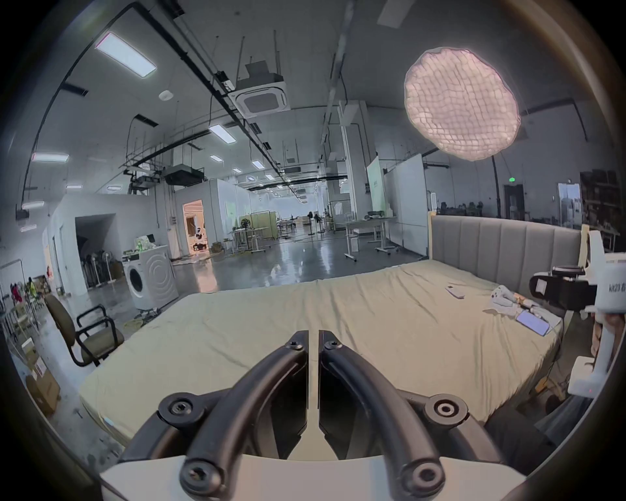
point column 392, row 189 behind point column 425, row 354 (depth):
346 cm
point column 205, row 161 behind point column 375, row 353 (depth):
590 cm
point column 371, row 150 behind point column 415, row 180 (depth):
305 cm
